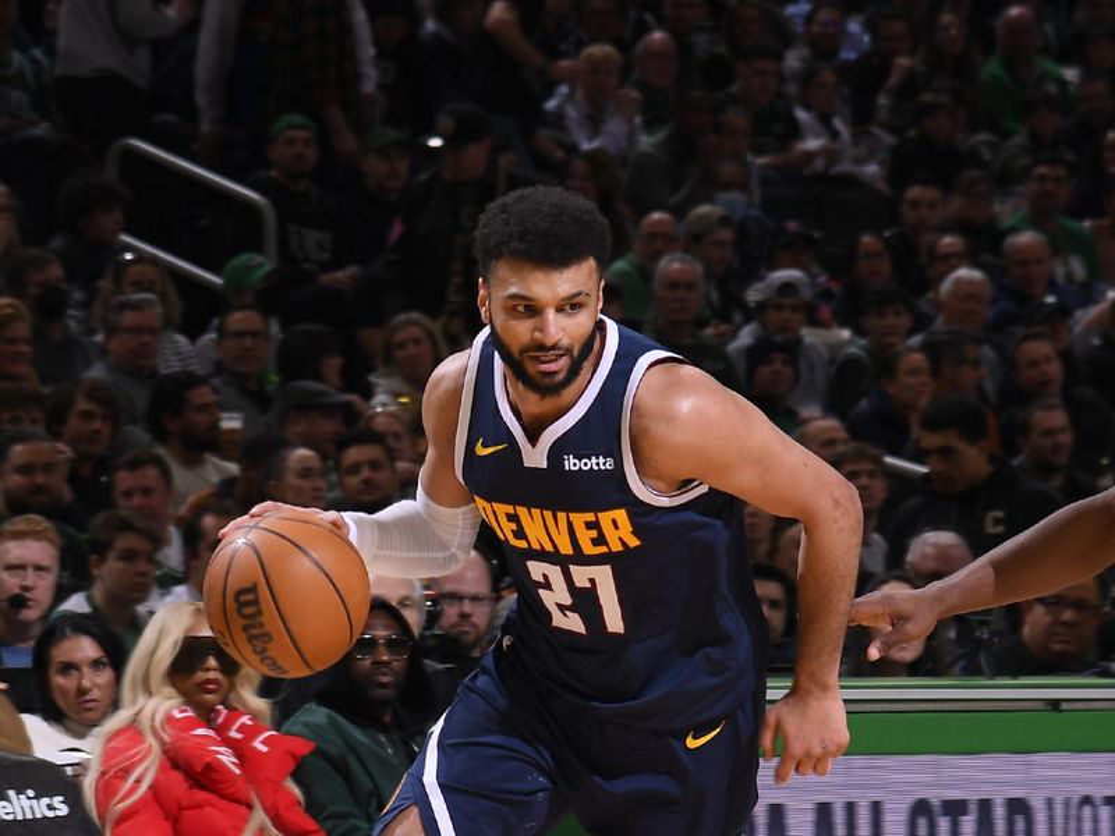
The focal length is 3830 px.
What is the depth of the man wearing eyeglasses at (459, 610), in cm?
1174.2
